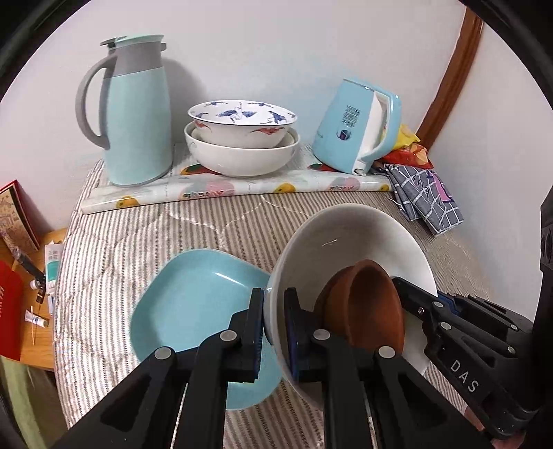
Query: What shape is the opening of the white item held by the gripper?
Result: Its opening is round.
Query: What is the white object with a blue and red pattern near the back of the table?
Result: It is a bowl.
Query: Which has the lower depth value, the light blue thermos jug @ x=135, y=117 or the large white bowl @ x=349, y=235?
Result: large white bowl
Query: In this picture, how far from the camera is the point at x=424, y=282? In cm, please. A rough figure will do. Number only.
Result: 12
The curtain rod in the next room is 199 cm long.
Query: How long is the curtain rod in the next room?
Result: 199 cm
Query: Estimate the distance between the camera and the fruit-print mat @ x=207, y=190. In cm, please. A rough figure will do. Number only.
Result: 29
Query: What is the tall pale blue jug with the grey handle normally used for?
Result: It is normally used for holding and pouring drinks.
